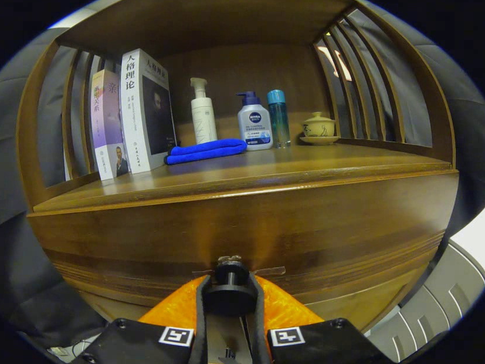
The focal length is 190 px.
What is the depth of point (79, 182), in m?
0.25
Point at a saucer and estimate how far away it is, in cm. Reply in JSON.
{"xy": [319, 140], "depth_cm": 34.9}
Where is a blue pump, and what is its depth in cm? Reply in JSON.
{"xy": [254, 124], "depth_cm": 33.1}
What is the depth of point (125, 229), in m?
0.14
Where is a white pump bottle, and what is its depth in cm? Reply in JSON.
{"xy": [202, 111], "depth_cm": 33.0}
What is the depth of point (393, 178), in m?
0.11
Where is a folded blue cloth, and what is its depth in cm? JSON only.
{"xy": [206, 151], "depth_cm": 30.6}
